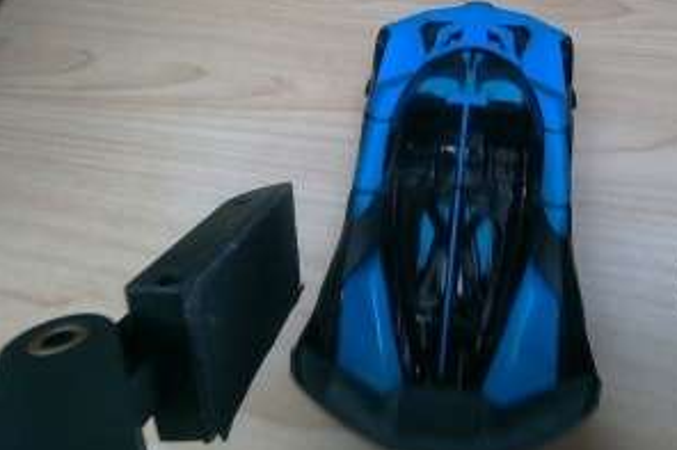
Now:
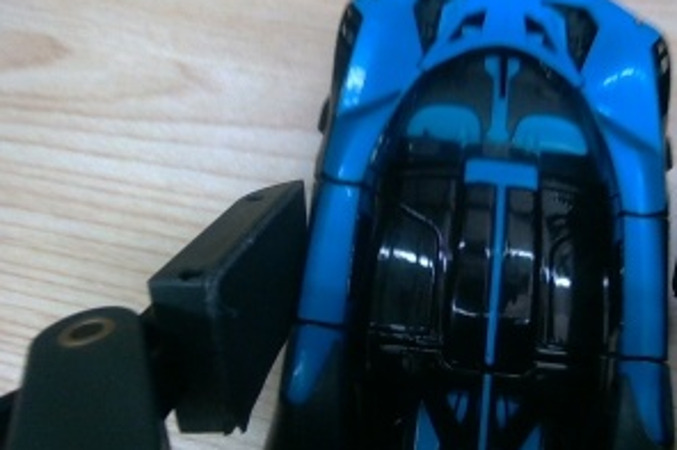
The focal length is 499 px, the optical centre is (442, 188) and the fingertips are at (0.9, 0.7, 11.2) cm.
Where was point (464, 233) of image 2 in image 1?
[446, 132]
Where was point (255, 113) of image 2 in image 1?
[322, 102]
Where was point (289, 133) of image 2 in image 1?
[344, 112]
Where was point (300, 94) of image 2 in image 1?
[350, 90]
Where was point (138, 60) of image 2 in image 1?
[249, 76]
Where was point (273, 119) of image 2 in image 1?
[333, 105]
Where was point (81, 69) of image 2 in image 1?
[214, 82]
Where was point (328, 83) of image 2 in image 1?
[369, 73]
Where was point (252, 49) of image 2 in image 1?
[320, 66]
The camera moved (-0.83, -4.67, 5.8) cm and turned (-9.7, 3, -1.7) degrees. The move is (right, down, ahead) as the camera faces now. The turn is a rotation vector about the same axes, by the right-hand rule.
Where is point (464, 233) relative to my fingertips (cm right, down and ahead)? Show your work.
In image 1: (446, 132)
Lens distortion: small
With the camera's turn undone = (446, 132) rotated by (9.7, -3, 1.7) degrees = (422, 44)
Shift in y = 44 − 233 = -189 px
Pixels from centre = 44 − 188 = -144 px
Depth = (focal length × move down − pixels from centre × move ahead) ÷ shift = (499 × (-4.67) − (-144) × 5.8) ÷ (-189) = (-2330.33 − (-835.2)) ÷ (-189) = -1495.13 ÷ (-189) = 7.9 cm
Right of the camera = (x − centre x) × depth ÷ focal length = (464 − 442) × 7.9 ÷ 499 = 0.3 cm
Down from the camera = (y − centre y) × depth ÷ focal length = (233 − 188) × 7.9 ÷ 499 = 0.7 cm
Offset = (right, down, depth) − fingertips = (0.3, 0.7, 7.9) − (0.9, 0.7, 11.2) = (-0.6, 0.0, -3.3) cm
Would the fingertips close on that exact spot? maybe
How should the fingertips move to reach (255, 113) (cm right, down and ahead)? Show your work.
In image 1: (322, 102)
Lens distortion: small
With the camera's turn undone = (322, 102) rotated by (9.7, -3, 1.7) degrees = (292, 5)
Shift in y = 5 − 113 = -108 px
Pixels from centre = 5 − 188 = -183 px
Depth = (focal length × move down − pixels from centre × move ahead) ÷ shift = (499 × (-4.67) − (-183) × 5.8) ÷ (-108) = (-2330.33 − (-1061.4)) ÷ (-108) = -1268.93 ÷ (-108) = 11.7 cm
Right of the camera = (x − centre x) × depth ÷ focal length = (255 − 442) × 11.7 ÷ 499 = -4.4 cm
Down from the camera = (y − centre y) × depth ÷ focal length = (113 − 188) × 11.7 ÷ 499 = -1.8 cm
Offset = (right, down, depth) − fingertips = (-4.4, -1.8, 11.7) − (0.9, 0.7, 11.2) = (-5.3, -2.5, 0.5) cm
Would the fingertips close on that exact spot? no
